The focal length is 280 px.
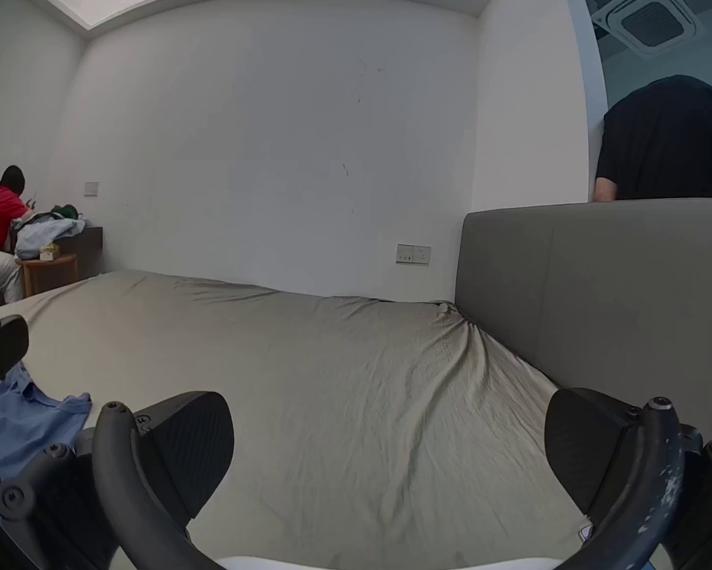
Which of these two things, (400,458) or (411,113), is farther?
(411,113)

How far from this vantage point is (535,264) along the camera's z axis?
0.718 metres

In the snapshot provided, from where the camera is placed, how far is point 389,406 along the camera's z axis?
1.901ft

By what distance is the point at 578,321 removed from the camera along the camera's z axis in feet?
1.734

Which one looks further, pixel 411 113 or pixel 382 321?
pixel 411 113

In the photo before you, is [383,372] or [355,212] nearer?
[383,372]

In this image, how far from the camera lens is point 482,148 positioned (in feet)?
4.014

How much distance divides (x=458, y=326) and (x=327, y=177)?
3.127ft

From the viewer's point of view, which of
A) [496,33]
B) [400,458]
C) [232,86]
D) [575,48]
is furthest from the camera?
[232,86]

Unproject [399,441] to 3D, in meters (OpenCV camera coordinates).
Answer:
(0.072, 0.291, 0.465)

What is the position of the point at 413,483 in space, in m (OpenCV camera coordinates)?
(0.079, 0.314, 0.366)

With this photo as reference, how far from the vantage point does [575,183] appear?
0.605 m

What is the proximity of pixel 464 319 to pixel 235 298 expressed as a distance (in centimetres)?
105.7

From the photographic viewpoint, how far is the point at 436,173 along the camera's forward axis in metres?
1.344

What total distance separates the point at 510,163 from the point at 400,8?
4.122 ft

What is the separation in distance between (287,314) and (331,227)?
1.705 ft

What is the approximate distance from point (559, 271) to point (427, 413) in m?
0.499

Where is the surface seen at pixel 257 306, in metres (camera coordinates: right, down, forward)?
(-0.428, 0.096, 1.172)

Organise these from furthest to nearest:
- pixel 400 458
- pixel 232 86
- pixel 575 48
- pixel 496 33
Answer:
pixel 232 86, pixel 496 33, pixel 575 48, pixel 400 458

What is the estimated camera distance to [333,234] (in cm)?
140.3

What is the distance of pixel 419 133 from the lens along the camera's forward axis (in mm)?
1299

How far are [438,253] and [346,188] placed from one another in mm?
589

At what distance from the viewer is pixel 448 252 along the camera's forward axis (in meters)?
1.428
